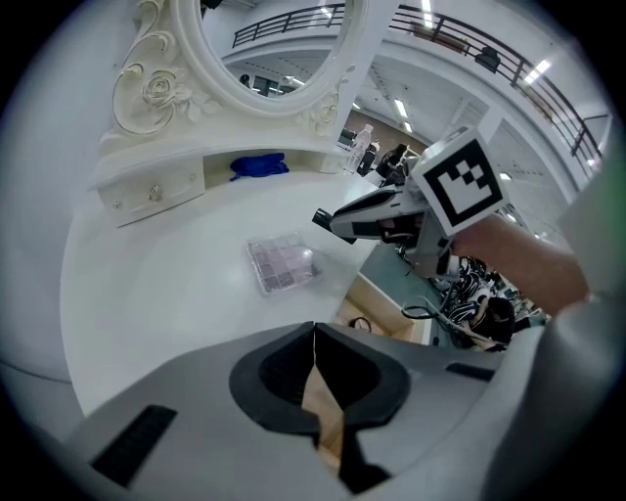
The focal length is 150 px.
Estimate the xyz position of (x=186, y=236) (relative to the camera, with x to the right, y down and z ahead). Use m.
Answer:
(-0.177, -0.020, 0.172)

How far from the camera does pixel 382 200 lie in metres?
0.19

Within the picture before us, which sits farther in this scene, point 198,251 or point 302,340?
point 198,251

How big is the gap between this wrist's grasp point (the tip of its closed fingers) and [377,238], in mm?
107

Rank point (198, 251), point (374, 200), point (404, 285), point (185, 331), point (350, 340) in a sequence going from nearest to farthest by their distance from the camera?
1. point (350, 340)
2. point (185, 331)
3. point (198, 251)
4. point (374, 200)
5. point (404, 285)

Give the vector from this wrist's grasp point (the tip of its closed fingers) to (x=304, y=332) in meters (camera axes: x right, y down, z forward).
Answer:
(-0.012, 0.003, -0.015)

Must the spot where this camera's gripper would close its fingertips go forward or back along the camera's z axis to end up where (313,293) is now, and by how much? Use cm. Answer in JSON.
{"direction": "forward", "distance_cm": 7.4}

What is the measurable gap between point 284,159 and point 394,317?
540 mm

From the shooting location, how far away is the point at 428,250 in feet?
0.41

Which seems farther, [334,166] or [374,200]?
[334,166]

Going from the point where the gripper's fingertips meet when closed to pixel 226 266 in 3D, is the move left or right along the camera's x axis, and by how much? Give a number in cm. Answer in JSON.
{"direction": "left", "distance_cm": 11.2}

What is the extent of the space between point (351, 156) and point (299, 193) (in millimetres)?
385

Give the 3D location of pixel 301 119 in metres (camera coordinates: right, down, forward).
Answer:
(-0.030, -0.424, 0.386)

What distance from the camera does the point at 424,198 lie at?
116 millimetres

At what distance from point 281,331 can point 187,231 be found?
0.652 feet

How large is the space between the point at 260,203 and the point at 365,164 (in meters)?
4.54

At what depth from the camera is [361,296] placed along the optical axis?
33.6 centimetres

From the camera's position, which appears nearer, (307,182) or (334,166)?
(307,182)

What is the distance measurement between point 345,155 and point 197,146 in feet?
1.66

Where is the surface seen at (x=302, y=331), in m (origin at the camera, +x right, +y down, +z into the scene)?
(-0.006, 0.056, 0.095)

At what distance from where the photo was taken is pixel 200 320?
12.0cm

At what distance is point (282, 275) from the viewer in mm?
178

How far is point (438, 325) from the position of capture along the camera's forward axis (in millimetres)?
1224

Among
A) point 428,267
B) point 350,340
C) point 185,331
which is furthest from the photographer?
point 428,267

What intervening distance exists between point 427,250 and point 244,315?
0.652ft

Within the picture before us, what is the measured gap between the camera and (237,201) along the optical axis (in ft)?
0.84

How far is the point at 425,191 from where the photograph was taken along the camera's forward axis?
9.4 centimetres
